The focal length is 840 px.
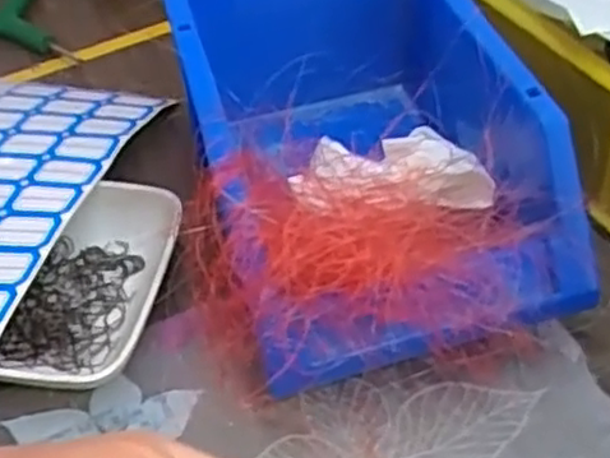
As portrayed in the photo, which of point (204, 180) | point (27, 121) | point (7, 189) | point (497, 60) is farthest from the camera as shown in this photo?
point (27, 121)

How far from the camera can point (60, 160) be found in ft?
1.23

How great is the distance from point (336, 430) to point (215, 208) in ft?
0.31

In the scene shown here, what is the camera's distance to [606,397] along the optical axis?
0.30 metres

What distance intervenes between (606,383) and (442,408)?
0.06 metres

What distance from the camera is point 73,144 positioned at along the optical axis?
1.264ft

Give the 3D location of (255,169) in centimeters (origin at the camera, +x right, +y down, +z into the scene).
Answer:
(-1.7, -2.0, 28.5)

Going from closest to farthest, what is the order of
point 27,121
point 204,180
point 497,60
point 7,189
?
point 204,180, point 497,60, point 7,189, point 27,121

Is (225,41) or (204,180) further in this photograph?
(225,41)

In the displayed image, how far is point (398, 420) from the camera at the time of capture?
0.31m

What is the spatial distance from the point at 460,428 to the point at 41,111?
254mm

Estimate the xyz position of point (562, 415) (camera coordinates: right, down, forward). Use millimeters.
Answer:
(91, 66, 302)

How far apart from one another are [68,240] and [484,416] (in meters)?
0.19

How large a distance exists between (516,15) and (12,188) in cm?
22.6

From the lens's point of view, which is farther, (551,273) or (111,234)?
(111,234)

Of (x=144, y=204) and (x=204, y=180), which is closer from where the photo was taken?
(x=204, y=180)

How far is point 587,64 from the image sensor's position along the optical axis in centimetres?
32.4

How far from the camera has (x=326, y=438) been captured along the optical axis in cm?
30.1

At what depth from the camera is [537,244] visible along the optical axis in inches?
11.50

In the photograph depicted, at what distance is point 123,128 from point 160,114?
3.4cm

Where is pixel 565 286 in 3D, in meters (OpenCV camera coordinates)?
(0.090, 0.020, 0.294)

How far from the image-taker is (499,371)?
31.4 cm

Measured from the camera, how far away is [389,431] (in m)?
0.30
